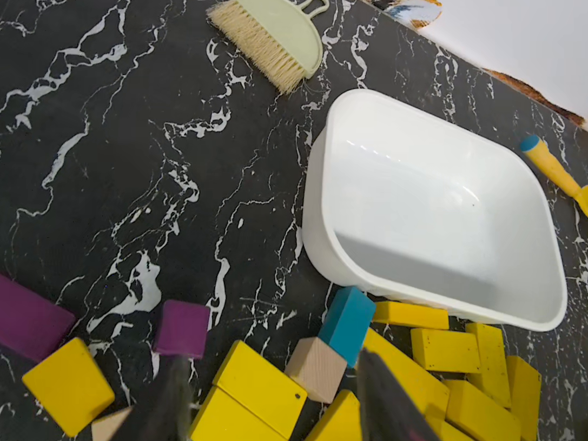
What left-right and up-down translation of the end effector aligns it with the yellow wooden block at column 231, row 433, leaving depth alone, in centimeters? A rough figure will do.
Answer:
Go 3 cm left and 16 cm down.
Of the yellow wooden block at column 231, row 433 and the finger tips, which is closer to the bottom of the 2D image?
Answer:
The yellow wooden block at column 231, row 433 is closer to the bottom edge than the finger tips.
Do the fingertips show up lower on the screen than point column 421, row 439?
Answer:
No.
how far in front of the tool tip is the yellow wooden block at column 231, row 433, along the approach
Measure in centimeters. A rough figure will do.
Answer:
The yellow wooden block at column 231, row 433 is 7 cm ahead.
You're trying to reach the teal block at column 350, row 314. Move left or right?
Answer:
For the teal block at column 350, row 314, it's right.
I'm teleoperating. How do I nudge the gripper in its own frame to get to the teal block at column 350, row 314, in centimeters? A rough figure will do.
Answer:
It's 6 cm right, 13 cm down and 14 cm forward in the gripper's frame.
